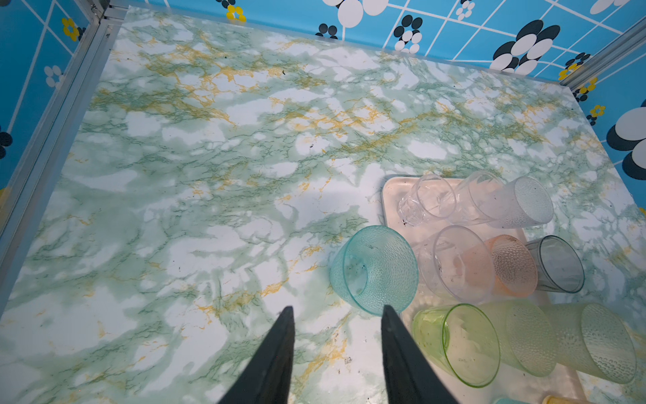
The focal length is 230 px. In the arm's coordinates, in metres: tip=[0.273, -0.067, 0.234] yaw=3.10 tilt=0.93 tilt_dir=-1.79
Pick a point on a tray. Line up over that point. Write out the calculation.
Tray: pixel (514, 384)
Going straight down, the gripper lands at: (292, 308)
Gap right in the image ≈ 0.313 m
Gap up in the image ≈ -0.093 m
Image right, in the arm's axes = (cos(yaw), sin(yaw)) = (cos(3.10), sin(3.10)) = (-0.999, 0.042)
Image up, in the arm's axes = (-sin(yaw), cos(yaw)) = (-0.042, -0.999)
Move = gap right · image right + gap up · image up = 0.313 · (-0.999, 0.042) + (-0.093) · (-0.042, -0.999) = (-0.309, 0.106) m
Goal = tip + move = (0.273, -0.067) + (-0.309, 0.106) = (-0.036, 0.039) m
Length of the move = √((-0.309)² + 0.106²) = 0.327 m
Lined up already (within 0.02 m)? 0.327 ≥ 0.02, so no
